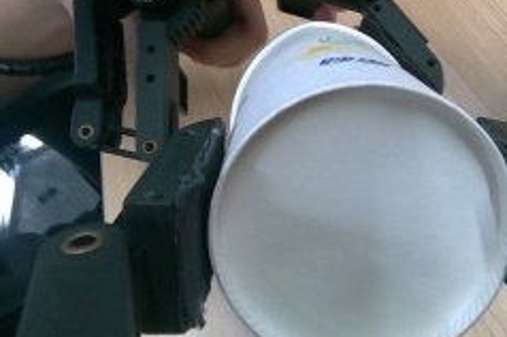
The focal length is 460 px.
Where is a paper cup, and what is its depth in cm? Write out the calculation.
Pixel: (361, 222)
Edges: (254, 332), (438, 97)
Apparent size = sqrt((438 - 254)**2 + (332 - 97)**2) = 298 px
Actual size ~ 4.8 cm
Distance = focal length * actual size / apparent size = 460 * 4.8 / 298 = 7.4 cm
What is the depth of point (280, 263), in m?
0.077
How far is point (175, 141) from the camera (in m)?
0.086
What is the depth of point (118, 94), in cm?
16.6
